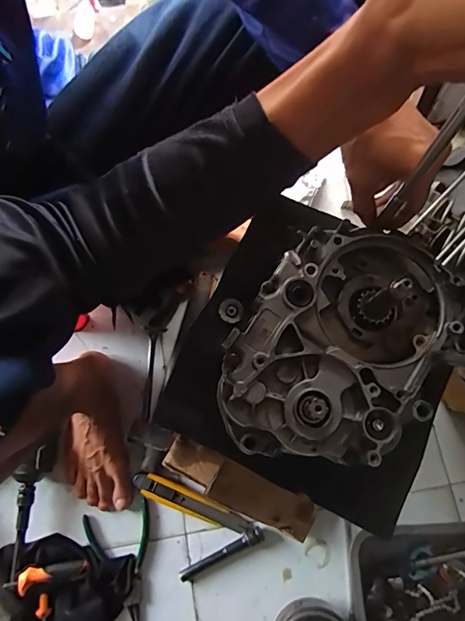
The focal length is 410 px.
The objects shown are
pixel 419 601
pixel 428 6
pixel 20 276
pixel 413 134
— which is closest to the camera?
pixel 428 6

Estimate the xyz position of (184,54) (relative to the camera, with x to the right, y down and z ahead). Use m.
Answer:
(-0.049, -0.259, 0.418)

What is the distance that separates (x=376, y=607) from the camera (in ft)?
1.791

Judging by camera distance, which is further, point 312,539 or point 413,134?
point 312,539

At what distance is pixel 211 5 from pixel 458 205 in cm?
48.7

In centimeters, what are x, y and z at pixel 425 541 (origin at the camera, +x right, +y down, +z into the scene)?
(27.1, 32.4, 57.9)

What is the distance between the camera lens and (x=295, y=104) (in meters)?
0.216

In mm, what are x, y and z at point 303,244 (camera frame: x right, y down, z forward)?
(70, -64, 404)

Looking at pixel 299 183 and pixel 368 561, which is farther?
pixel 299 183

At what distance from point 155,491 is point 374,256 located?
1.454 ft

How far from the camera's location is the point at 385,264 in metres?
0.414

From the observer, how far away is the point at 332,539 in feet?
1.951

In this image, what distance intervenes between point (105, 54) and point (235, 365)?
0.340m

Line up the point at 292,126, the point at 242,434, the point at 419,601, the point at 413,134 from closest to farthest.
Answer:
the point at 292,126 → the point at 413,134 → the point at 242,434 → the point at 419,601

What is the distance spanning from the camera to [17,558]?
57.1cm

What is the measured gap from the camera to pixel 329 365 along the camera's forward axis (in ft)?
1.185

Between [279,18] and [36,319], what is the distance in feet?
1.023

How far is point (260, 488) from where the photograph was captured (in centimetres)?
53.9

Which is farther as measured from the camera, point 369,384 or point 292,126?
point 369,384

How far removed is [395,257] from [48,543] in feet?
1.935

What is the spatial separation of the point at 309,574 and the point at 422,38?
64.0 cm

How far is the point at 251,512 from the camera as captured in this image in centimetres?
53.7

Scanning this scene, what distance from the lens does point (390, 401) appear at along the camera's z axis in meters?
0.352
